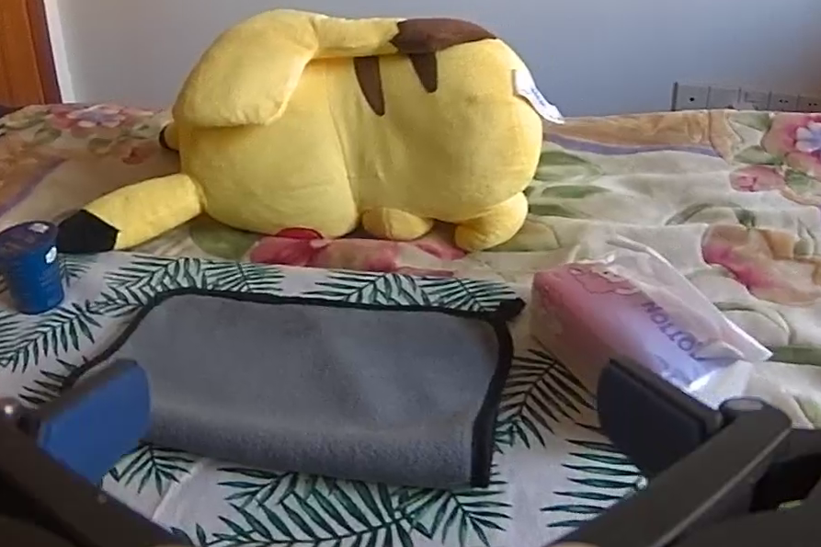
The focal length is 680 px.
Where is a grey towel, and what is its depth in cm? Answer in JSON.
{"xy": [391, 395], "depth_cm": 42.9}
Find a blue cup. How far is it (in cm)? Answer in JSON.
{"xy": [23, 254], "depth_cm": 51.7}
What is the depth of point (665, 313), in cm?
40.8
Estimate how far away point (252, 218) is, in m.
0.669
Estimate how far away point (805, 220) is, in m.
0.637
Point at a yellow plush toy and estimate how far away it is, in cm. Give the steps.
Pixel: (329, 126)
Edges: (301, 12), (301, 227)
Apparent size = 227 - 12 = 215 px
True size ≈ 21.5 cm
Distance = focal length * true size / apparent size = 680 * 21.5 / 215 = 68.0 cm
